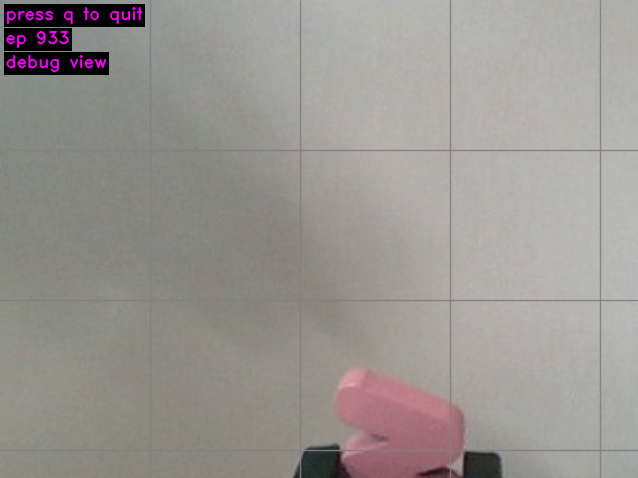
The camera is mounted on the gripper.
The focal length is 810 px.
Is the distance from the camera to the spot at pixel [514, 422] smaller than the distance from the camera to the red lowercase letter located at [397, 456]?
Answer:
No.
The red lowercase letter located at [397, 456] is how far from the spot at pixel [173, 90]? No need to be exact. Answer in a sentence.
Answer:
Measured in 3D, the distance from the spot at pixel [173, 90] to the red lowercase letter located at [397, 456] is 134 mm.
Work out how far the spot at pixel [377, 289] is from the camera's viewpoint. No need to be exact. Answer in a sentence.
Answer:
In camera coordinates, the spot at pixel [377, 289] has a depth of 236 mm.
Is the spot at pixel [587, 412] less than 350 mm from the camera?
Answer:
Yes.
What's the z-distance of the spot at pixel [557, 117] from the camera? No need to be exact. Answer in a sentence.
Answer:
The spot at pixel [557, 117] appears at a camera distance of 220 mm.
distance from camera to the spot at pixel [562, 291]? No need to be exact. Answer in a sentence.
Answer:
In this image, the depth of the spot at pixel [562, 291] is roughly 227 mm.
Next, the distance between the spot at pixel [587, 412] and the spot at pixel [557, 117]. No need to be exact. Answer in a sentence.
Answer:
The actual distance between the spot at pixel [587, 412] and the spot at pixel [557, 117] is close to 88 mm.
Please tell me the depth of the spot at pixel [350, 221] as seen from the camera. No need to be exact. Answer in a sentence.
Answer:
The camera depth at the spot at pixel [350, 221] is 234 mm.
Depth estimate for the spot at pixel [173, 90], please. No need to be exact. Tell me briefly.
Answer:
The spot at pixel [173, 90] sits 237 mm from the camera.
